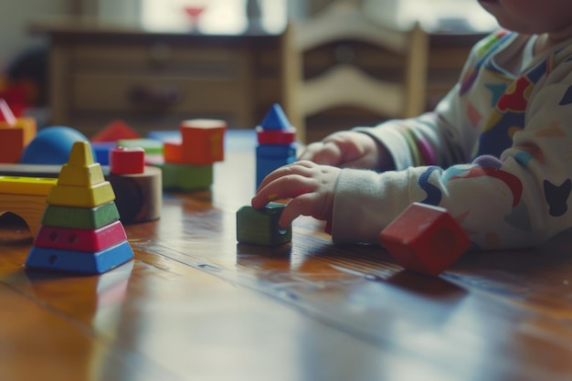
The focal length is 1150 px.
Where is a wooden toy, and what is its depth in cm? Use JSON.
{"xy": [75, 238], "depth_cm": 78.8}
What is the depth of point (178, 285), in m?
0.756
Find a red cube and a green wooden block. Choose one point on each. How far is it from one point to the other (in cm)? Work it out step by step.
Red cube: at (425, 239), depth ≈ 78.3 cm
Green wooden block: at (80, 216), depth ≈ 78.8 cm
Difference in the image plane ≈ 23.7 cm
Depth difference = 78.8 − 78.3 = 0.5 cm
Distance = √(difference in the image plane² + depth difference²) = √(23.7² + 0.5²) = 23.7 cm
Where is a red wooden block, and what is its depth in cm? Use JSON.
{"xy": [80, 238], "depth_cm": 78.5}
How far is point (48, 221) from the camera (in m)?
0.793
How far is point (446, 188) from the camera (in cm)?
88.8
